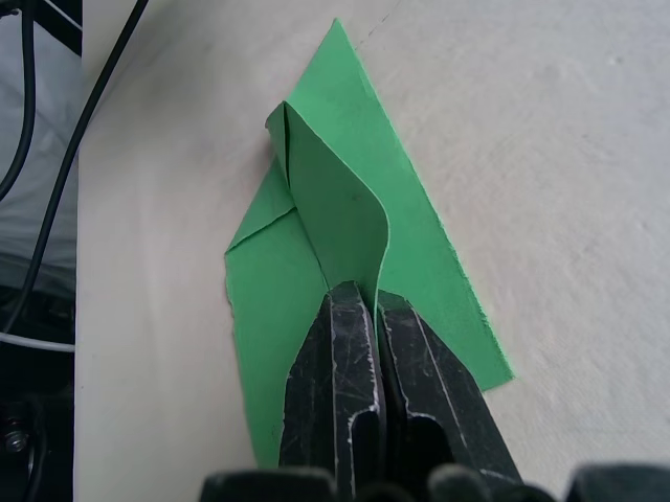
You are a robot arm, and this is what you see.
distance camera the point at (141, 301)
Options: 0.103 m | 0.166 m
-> 0.166 m
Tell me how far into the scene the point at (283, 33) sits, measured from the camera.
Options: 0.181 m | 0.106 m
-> 0.181 m
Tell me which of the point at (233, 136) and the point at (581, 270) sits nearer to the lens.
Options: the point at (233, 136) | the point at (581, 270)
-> the point at (581, 270)
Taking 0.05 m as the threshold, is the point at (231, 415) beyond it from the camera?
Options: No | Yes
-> Yes
